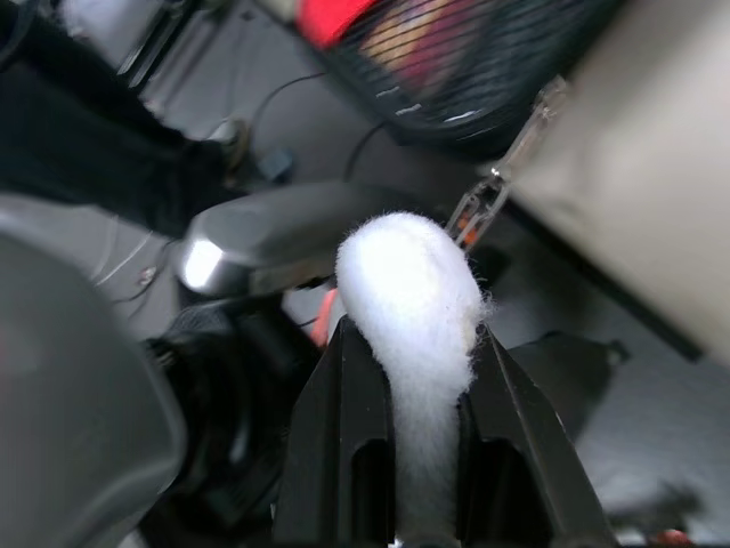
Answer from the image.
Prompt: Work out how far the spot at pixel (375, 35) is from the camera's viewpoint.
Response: 18.3 centimetres

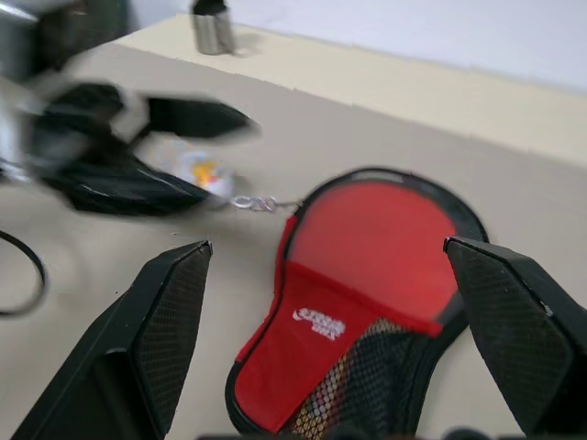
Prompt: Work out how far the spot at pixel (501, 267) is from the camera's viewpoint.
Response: 7.8 centimetres

